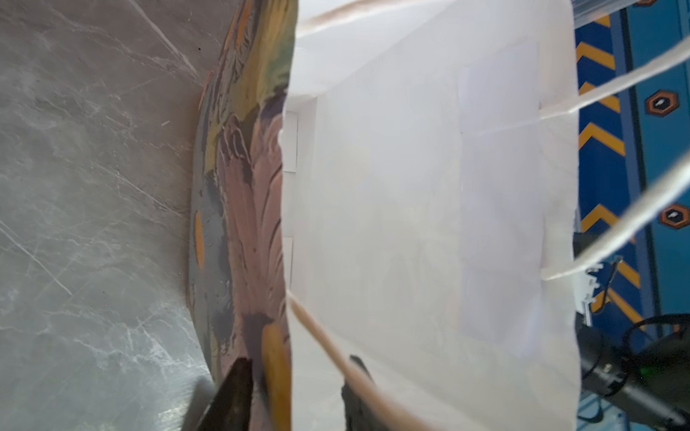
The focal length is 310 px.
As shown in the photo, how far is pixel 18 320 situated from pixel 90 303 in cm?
5.0

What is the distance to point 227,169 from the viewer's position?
10.7 centimetres

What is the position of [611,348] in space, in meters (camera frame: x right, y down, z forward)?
(0.271, 0.127, 0.375)

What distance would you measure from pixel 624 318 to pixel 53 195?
3.510 feet

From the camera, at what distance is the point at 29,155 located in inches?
8.95

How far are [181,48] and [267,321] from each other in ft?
1.032

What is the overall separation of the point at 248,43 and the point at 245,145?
3.1 cm

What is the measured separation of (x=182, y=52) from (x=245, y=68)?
264mm

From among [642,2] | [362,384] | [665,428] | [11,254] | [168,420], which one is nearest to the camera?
[362,384]

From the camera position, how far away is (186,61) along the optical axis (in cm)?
29.4

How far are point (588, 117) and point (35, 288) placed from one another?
1.061 meters

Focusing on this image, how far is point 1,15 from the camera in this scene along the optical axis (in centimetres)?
21.5

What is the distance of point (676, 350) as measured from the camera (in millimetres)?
343

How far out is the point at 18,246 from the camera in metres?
0.225

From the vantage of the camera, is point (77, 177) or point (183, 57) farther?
point (183, 57)

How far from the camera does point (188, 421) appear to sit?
297 millimetres

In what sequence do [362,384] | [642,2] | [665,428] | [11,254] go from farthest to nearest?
[642,2] → [665,428] → [11,254] → [362,384]

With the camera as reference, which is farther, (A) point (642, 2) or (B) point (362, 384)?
(A) point (642, 2)

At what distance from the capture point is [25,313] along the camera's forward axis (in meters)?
0.228

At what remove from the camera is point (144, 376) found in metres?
0.276

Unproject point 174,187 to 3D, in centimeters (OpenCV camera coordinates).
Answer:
(-16.8, -2.6, 28.8)

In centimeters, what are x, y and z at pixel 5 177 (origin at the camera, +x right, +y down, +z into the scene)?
(-27.7, -2.9, 21.9)

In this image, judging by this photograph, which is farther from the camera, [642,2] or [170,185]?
[642,2]
